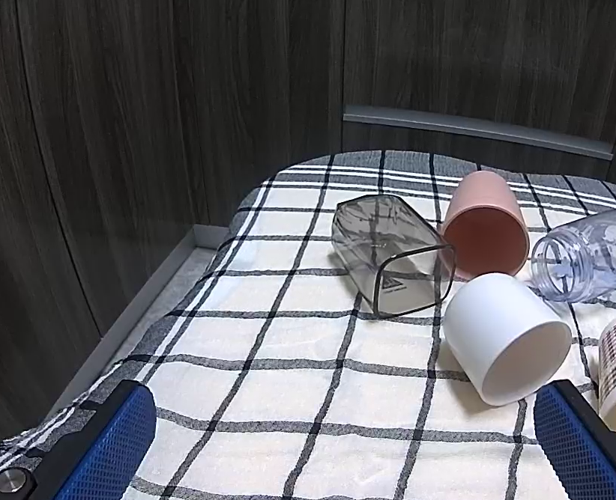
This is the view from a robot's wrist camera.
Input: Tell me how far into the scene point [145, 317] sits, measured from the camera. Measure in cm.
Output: I'd say 101.6 centimeters.
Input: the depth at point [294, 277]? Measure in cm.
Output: Looks like 37.8 centimeters.
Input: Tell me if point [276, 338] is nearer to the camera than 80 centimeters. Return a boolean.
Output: true
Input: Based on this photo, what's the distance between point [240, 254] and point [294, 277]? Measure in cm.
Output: About 5.9 centimeters, straight-line.
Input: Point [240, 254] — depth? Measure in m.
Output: 0.405 meters.
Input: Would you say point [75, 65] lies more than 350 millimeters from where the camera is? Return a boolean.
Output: true
